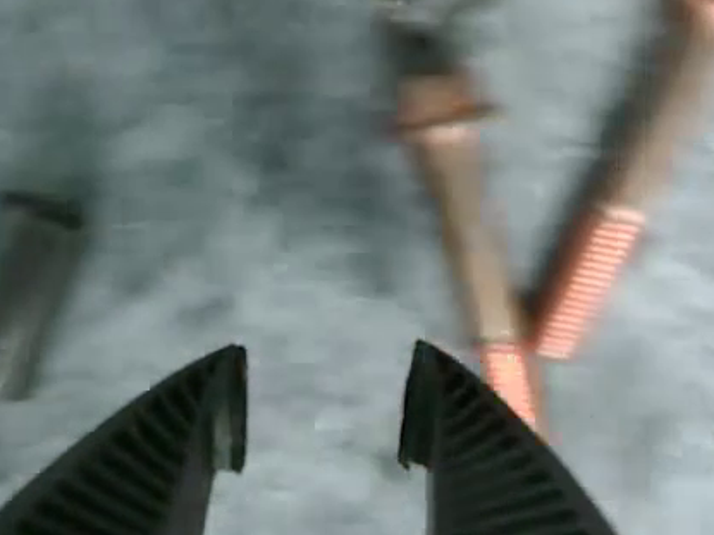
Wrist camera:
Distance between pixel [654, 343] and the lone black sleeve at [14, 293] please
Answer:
Around 115 mm.
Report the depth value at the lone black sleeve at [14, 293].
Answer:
130 mm, roughly.
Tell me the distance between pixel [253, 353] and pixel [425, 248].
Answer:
Around 38 mm.
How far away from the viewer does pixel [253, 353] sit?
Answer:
That's 146 mm.
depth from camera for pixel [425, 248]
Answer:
Maybe 144 mm.
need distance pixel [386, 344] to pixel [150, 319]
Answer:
About 44 mm, straight-line.
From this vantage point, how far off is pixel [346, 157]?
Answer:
Maybe 141 mm.
